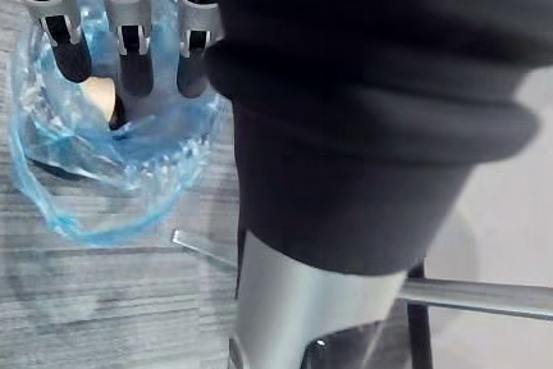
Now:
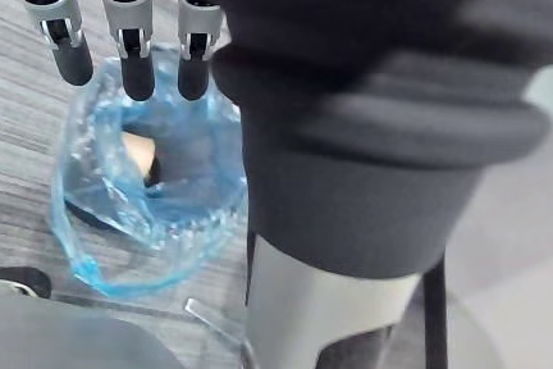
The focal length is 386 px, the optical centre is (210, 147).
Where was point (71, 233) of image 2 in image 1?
[40, 190]
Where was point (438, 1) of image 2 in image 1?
on the gripper
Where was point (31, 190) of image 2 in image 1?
out of view
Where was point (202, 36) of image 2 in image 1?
on the gripper
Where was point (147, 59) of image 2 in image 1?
on the gripper
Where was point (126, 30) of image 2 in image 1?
on the gripper
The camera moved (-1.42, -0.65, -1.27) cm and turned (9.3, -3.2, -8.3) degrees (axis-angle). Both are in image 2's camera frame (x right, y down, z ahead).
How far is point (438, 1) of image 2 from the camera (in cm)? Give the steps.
In image 1: it moves with the camera, so can't triangulate
Depth by eye ≈ 5.0 cm
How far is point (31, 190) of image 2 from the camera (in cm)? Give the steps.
In image 1: out of view, so can't triangulate
Depth by eye ≈ 55.9 cm
